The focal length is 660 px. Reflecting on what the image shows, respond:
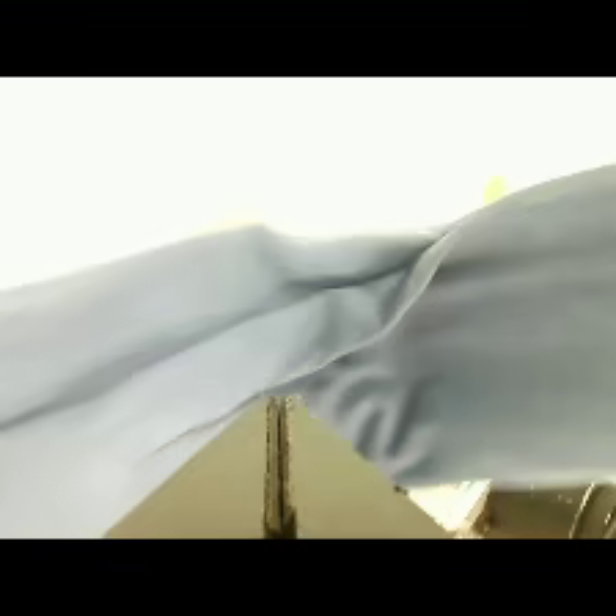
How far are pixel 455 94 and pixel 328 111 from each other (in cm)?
11.7

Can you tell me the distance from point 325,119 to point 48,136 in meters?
0.149

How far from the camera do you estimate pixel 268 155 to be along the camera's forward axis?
31.8 centimetres

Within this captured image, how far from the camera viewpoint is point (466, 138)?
1.419 ft

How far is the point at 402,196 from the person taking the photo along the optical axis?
0.397 m

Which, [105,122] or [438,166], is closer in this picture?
[105,122]

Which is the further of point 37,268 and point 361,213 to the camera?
point 361,213

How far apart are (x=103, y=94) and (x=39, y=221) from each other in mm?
55

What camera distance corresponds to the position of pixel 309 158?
1.106ft

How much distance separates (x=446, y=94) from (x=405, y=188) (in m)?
0.067

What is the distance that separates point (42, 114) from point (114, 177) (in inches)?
1.43

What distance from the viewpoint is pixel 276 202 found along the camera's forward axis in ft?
1.074

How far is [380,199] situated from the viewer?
383mm

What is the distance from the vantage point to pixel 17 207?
0.240m

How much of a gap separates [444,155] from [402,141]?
0.045 m

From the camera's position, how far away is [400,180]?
39.2 centimetres

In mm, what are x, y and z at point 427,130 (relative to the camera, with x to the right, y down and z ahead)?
(85, -115, 402)

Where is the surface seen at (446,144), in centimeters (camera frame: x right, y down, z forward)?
(10.1, -11.1, 41.8)

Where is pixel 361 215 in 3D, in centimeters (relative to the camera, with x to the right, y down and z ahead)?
(4.2, -5.8, 37.4)

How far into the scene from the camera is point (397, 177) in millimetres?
390

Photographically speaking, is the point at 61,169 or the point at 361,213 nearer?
the point at 61,169
